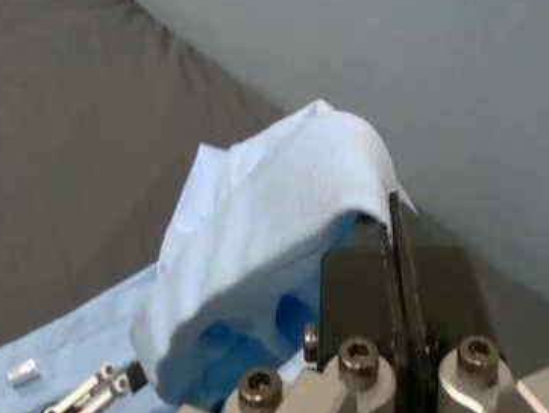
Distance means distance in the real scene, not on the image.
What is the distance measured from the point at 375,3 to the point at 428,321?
0.607 metres

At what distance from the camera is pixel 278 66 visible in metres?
0.795

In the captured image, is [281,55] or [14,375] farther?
[281,55]

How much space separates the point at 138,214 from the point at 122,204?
0.025 meters

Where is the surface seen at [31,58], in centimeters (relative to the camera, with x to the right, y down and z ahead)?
(-35.3, -16.1, 78.5)

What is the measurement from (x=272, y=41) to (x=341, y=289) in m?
0.705

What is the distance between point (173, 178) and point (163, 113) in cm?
10.5

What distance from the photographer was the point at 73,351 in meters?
0.555

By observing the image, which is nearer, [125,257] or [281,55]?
[125,257]

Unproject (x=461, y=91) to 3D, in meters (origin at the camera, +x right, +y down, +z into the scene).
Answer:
(0.245, -0.112, 0.626)

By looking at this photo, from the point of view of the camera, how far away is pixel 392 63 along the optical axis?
671mm

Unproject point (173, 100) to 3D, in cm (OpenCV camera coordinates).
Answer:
(-14.8, -11.8, 77.7)

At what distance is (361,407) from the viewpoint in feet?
0.278

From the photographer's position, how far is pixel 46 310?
578mm

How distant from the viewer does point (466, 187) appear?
0.673 metres

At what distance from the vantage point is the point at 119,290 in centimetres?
59.1

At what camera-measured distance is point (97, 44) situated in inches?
32.53

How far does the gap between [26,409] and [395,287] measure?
0.511 meters

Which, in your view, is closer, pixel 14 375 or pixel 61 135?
pixel 14 375

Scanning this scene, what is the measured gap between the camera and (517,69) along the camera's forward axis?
0.572 m

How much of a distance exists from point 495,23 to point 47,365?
1.890 feet
